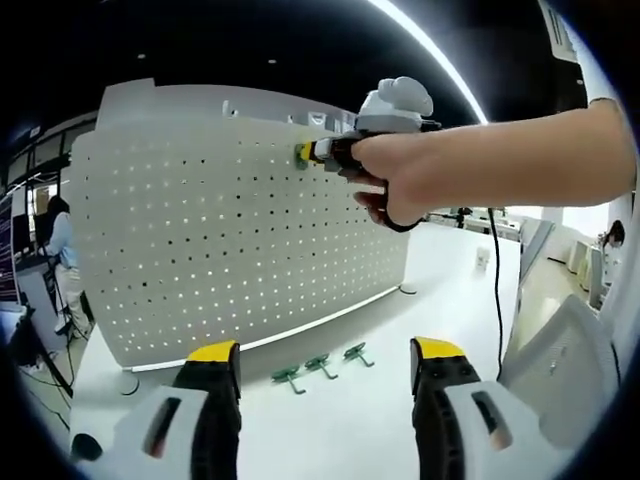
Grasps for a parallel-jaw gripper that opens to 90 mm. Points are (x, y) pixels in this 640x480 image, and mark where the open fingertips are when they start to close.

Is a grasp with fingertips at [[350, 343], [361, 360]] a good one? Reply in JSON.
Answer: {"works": true}

